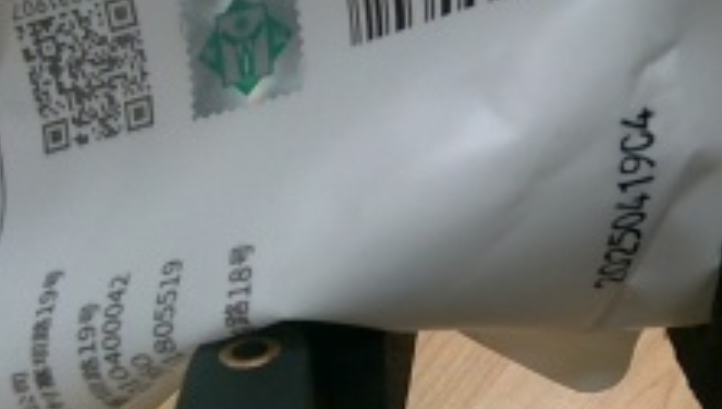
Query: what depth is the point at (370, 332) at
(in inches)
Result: Approx. 2.9 inches.
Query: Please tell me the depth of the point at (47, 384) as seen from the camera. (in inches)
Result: Approx. 3.4 inches.
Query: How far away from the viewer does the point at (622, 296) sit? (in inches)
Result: Approx. 2.8 inches.
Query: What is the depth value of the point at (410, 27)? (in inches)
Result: Approx. 2.7 inches.
